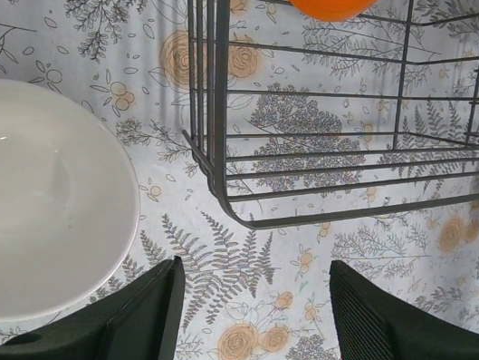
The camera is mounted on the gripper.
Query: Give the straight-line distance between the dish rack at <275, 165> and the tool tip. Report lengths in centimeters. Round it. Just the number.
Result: 18
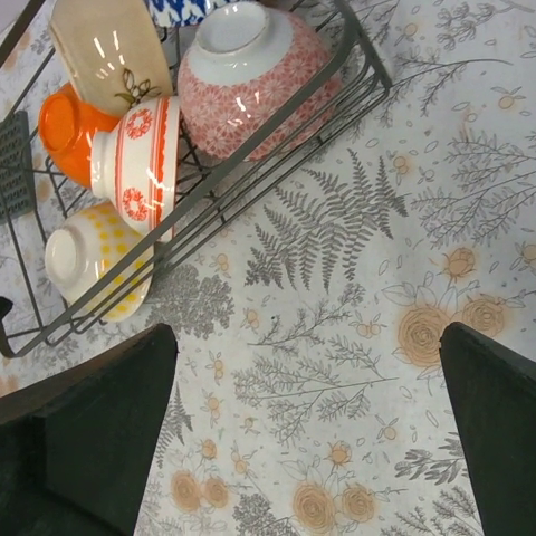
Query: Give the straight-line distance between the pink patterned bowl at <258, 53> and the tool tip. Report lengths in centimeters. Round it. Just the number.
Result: 21
